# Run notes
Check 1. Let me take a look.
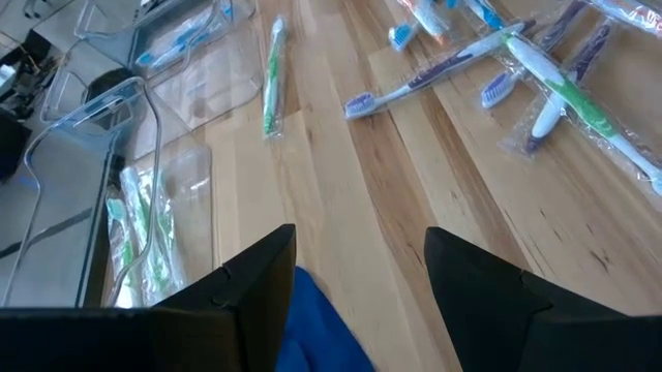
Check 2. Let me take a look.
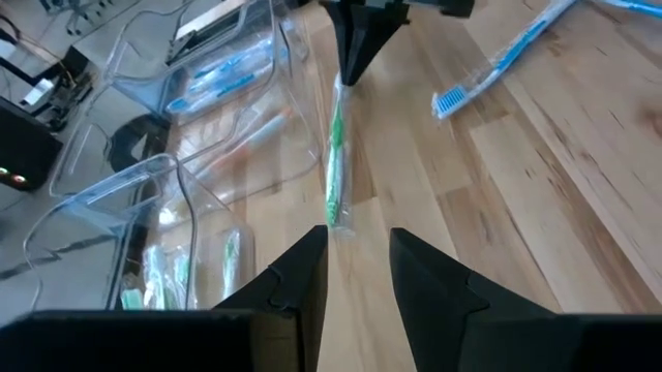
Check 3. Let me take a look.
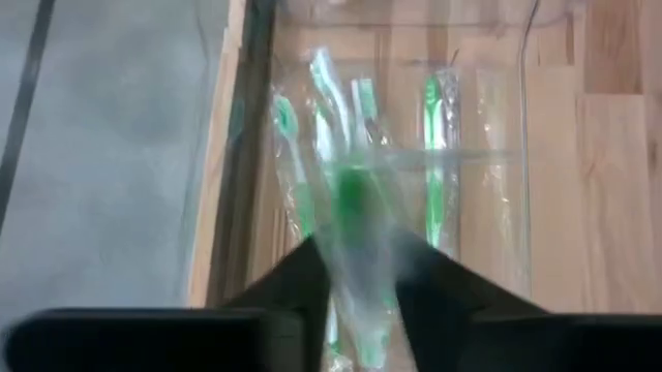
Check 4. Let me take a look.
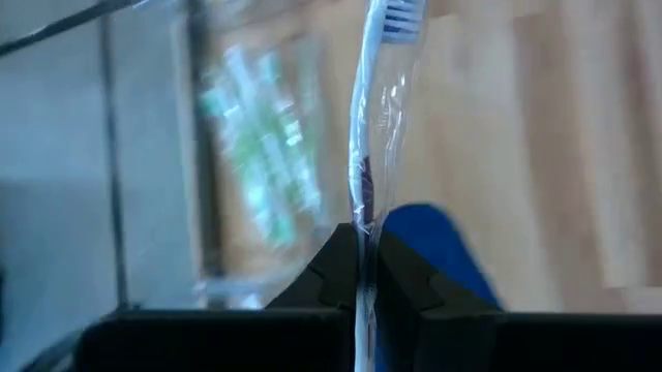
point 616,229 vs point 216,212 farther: Point 216,212
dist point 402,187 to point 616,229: 17.0 centimetres
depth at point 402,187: 31.6 centimetres
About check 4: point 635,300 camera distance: 25.5 centimetres
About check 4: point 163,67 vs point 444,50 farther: Point 163,67
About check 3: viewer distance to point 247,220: 24.5 centimetres
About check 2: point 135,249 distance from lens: 36.0 centimetres
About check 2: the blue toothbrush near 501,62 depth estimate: 29.0 centimetres
